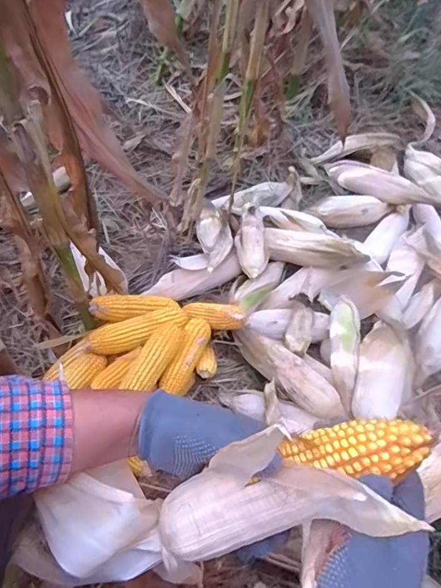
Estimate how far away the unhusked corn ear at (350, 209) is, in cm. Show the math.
Endpoints: (307, 210), (392, 210)
Actual span ~ 21.0 cm
Span in the image = 392 - 307 = 85 px
Focal length ~ 420 px
Depth = focal length * actual span / span in the image = 420 * 21.0 / 85 = 103.8 cm
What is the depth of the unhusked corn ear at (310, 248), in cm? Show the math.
Endpoints: (265, 244), (368, 256)
Actual span ~ 23.1 cm
Span in the image = sqrt((368 - 265)**2 + (256 - 244)**2) = 104 px
Depth = focal length * actual span / span in the image = 420 * 23.1 / 104 = 93.3 cm
